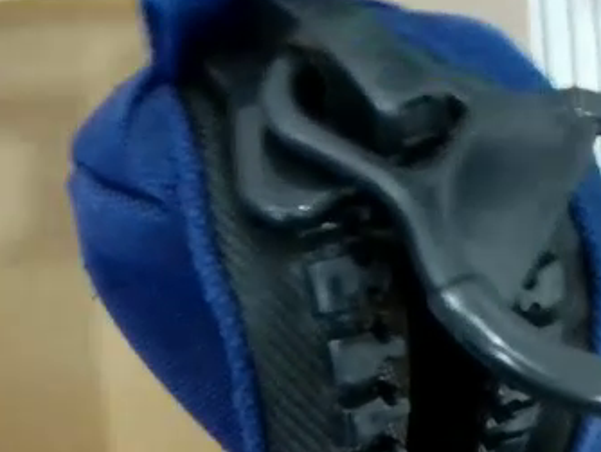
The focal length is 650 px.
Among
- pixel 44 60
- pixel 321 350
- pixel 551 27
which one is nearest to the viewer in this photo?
pixel 321 350

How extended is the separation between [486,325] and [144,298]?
5.4cm

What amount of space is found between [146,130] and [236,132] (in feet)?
0.063

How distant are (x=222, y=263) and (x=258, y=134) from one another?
0.015 metres

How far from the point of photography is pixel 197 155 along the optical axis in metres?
0.077

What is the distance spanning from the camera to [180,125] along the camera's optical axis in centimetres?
8.0

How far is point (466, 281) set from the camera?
0.066 metres

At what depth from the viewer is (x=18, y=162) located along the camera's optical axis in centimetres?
28.5

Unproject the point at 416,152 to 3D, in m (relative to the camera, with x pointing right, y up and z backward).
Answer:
(0.013, 0.008, -0.072)

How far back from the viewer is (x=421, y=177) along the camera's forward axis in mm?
69

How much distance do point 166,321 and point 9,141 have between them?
0.743 feet

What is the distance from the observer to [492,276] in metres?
0.068

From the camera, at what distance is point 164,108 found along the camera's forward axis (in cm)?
8.5

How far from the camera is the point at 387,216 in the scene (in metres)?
0.070

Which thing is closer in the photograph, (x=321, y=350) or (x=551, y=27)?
(x=321, y=350)

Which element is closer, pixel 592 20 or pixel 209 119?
pixel 209 119

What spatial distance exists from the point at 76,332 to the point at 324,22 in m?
0.256

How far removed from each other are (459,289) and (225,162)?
3.0cm

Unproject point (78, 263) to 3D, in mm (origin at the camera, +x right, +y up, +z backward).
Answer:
(-104, -17, -294)

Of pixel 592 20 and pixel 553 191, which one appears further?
pixel 592 20

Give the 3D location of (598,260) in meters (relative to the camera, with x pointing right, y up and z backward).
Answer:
(0.041, -0.004, -0.083)

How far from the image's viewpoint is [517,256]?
0.230ft

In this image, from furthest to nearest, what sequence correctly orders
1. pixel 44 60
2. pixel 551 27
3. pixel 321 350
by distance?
pixel 551 27
pixel 44 60
pixel 321 350
